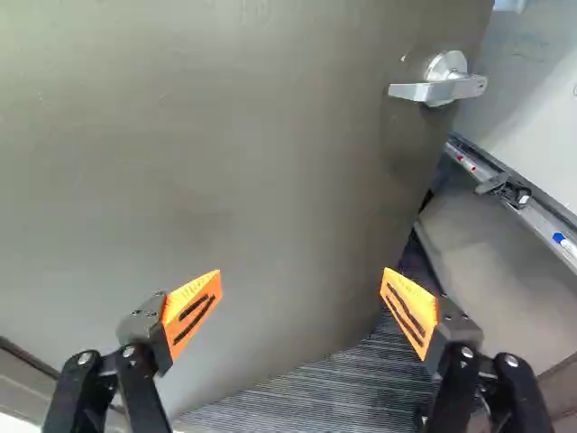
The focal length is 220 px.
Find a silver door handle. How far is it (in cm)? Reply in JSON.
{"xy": [449, 83], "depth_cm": 30.7}
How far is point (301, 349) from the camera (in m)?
0.793
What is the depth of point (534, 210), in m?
0.612
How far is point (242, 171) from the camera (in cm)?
33.6
